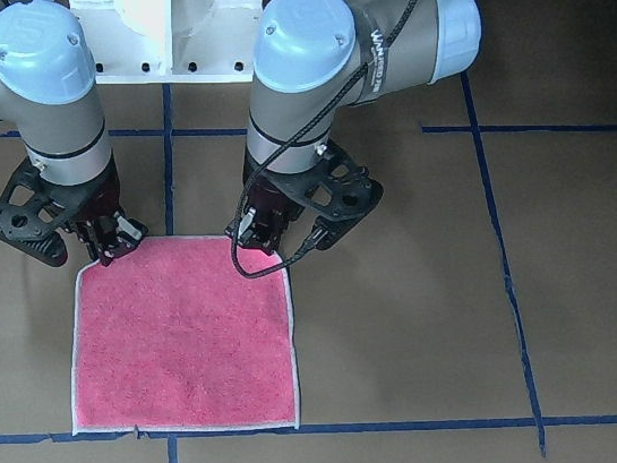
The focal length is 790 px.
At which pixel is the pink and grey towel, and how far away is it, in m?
(169, 334), 0.884 m
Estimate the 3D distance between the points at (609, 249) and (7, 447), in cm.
74.2
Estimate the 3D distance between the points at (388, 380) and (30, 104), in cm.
48.0
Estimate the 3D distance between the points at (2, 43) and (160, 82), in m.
0.456
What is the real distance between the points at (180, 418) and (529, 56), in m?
0.701
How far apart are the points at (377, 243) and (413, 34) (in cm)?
33.5
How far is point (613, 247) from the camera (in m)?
0.956
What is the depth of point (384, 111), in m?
1.019
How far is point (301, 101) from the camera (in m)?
0.637
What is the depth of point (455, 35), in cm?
64.4
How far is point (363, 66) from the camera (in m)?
0.626
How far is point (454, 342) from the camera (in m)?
0.889
